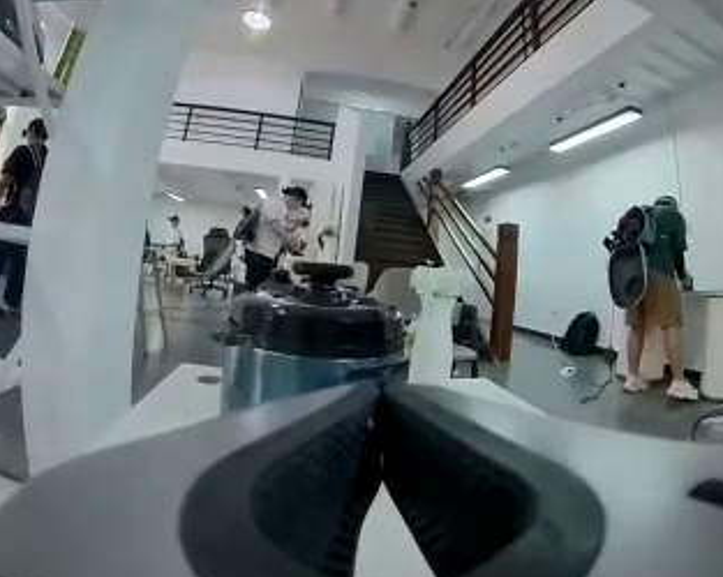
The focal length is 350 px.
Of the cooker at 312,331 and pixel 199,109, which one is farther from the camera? pixel 199,109
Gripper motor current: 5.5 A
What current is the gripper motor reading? The gripper motor current reads 5.5 A.
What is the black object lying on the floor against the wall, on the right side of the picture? It is a black backpack.
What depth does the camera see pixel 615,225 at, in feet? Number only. 10.2
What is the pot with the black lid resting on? A white tabletop.
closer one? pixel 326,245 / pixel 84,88 pixel 84,88
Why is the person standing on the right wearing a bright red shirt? The shirt isn't red; it is dark green.
